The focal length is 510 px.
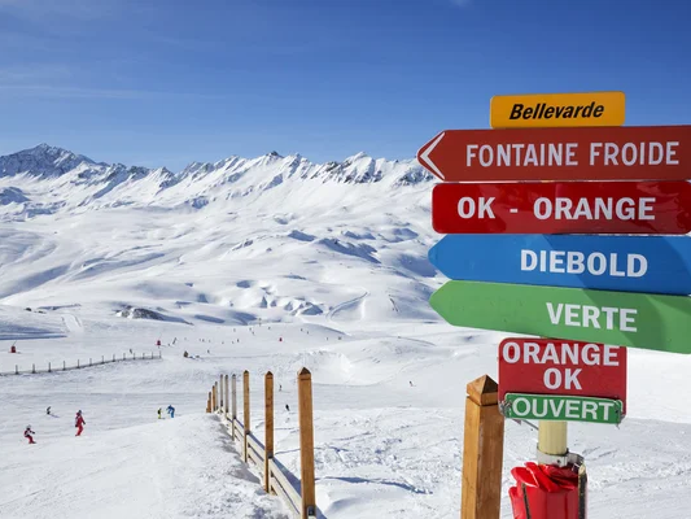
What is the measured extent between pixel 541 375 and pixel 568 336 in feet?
0.96

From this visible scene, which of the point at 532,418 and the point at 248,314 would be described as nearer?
the point at 532,418

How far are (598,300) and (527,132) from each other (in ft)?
3.59

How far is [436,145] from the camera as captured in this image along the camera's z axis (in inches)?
128

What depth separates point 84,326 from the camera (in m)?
51.9

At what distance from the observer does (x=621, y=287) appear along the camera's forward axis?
2888mm

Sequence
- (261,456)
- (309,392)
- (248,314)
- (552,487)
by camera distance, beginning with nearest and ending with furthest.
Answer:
1. (552,487)
2. (309,392)
3. (261,456)
4. (248,314)

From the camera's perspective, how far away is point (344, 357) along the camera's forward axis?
4467 cm

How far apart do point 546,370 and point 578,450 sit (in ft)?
25.5

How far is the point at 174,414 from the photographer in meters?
24.8

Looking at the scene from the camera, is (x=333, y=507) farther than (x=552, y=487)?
Yes

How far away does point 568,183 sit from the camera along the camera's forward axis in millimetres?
3023

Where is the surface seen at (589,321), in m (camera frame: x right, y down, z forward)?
(1.41, 0.36, 2.91)

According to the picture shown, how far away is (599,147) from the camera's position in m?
3.00

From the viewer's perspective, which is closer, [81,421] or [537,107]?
[537,107]

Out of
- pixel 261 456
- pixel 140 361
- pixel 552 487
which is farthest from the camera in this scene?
pixel 140 361

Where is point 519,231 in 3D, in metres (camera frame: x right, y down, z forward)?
(1.07, -0.17, 3.10)

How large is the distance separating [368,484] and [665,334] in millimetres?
5612

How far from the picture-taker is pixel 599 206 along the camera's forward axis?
295 cm

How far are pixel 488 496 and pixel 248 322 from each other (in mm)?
74303

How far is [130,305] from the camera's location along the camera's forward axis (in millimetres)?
77519

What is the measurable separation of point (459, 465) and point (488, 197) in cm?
706

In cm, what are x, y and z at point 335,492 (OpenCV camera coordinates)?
(-14, 316, 690)
